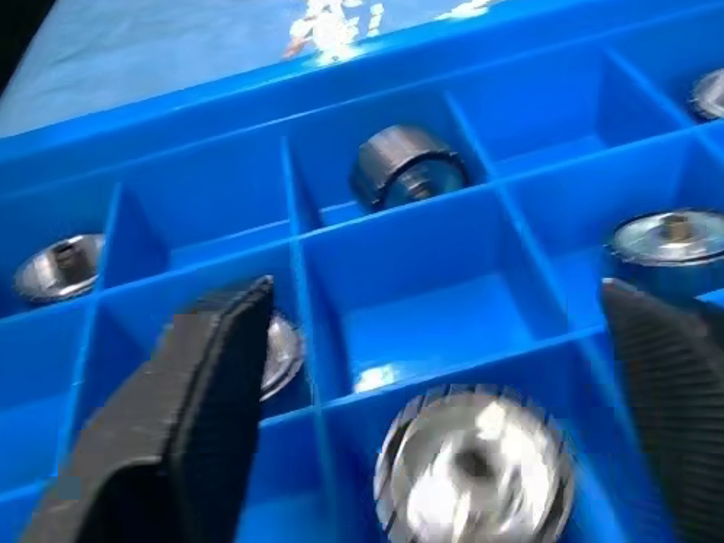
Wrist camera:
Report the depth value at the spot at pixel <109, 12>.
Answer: ~41.2 centimeters
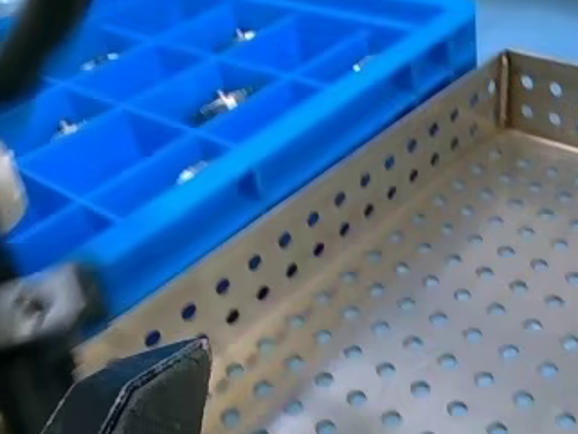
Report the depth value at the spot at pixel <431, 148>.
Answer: ~30.9 centimeters
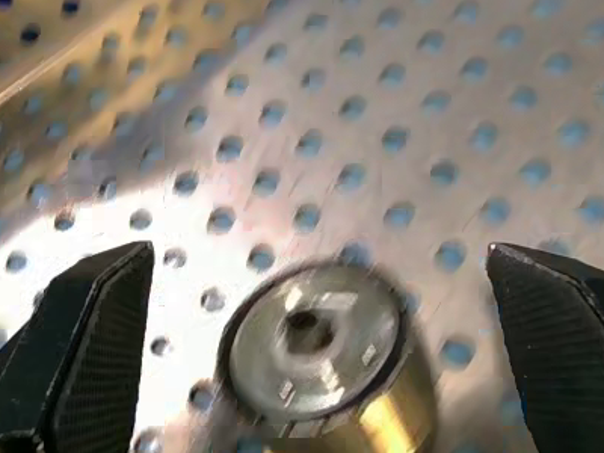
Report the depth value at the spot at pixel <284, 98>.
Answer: ~16.7 centimeters
